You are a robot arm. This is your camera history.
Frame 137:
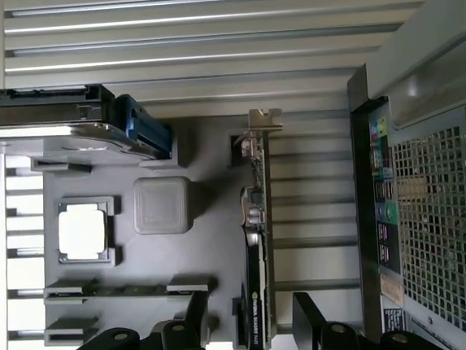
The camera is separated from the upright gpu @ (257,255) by 0.22m.
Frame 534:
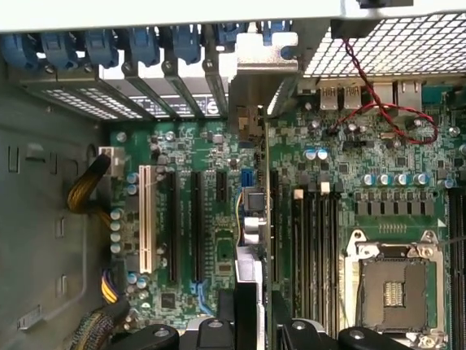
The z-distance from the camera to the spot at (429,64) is 0.20m.
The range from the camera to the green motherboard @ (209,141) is 0.27m.
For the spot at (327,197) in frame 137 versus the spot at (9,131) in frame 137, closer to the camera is the spot at (9,131) in frame 137.
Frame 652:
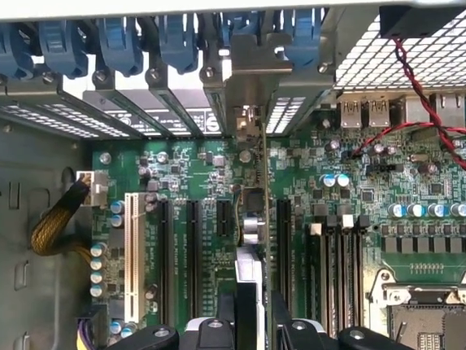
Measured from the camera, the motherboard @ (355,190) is 0.22m away.
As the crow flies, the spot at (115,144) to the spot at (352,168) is 0.17m.
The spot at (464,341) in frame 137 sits 0.17m from the camera.
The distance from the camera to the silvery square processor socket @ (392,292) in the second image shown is 0.26m.
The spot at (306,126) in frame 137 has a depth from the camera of 0.31m.
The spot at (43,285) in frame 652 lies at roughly 0.18m from the camera.
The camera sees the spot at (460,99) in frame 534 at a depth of 0.25m.
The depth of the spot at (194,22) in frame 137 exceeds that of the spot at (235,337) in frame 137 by 0.06m.
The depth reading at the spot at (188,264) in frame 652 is 0.22m.
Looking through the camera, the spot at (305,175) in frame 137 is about 0.30m away.
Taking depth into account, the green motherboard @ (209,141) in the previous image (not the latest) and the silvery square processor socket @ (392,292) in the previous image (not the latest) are 0.19m apart.
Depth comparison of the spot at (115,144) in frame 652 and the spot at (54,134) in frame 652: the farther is the spot at (115,144) in frame 652.
